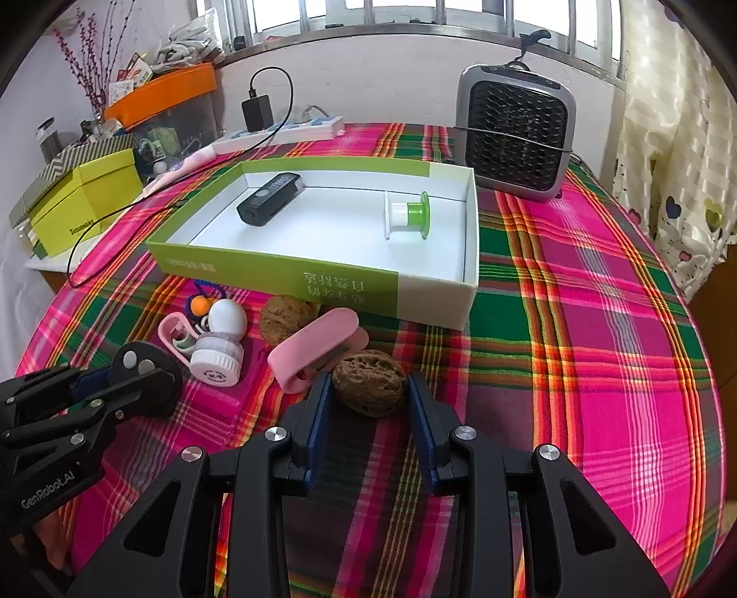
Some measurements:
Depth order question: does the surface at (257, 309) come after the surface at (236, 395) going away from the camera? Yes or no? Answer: Yes
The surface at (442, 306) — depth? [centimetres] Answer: 14
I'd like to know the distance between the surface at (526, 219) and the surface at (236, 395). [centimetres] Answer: 26
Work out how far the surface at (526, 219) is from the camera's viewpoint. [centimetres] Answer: 21
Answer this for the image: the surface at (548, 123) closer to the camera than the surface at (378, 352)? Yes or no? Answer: No
